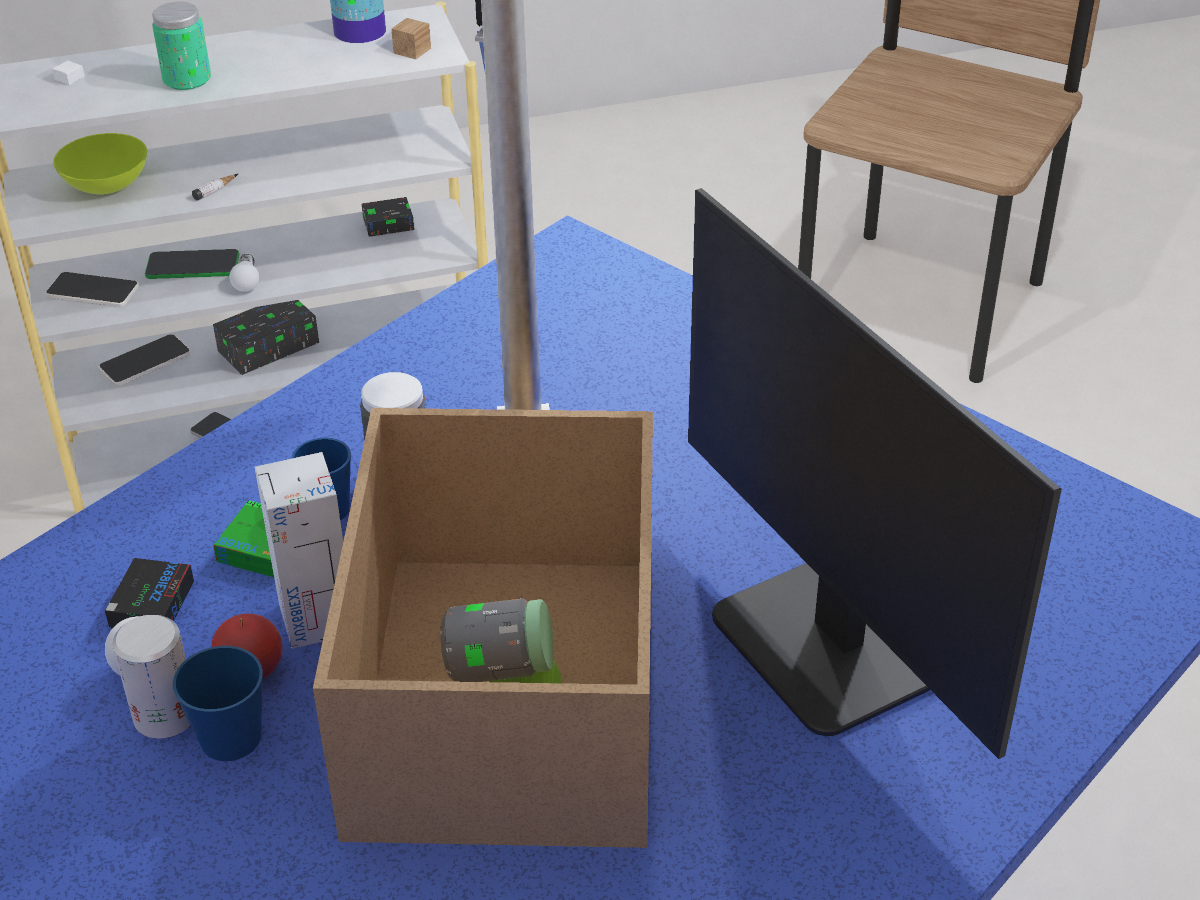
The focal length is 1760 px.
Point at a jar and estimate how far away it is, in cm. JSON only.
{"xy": [497, 640], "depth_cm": 170.9}
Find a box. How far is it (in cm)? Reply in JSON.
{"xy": [150, 590], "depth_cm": 193.8}
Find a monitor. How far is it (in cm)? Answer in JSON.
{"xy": [859, 501], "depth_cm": 172.3}
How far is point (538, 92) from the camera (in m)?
4.28
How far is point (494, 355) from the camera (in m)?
2.31
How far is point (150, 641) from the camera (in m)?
1.75
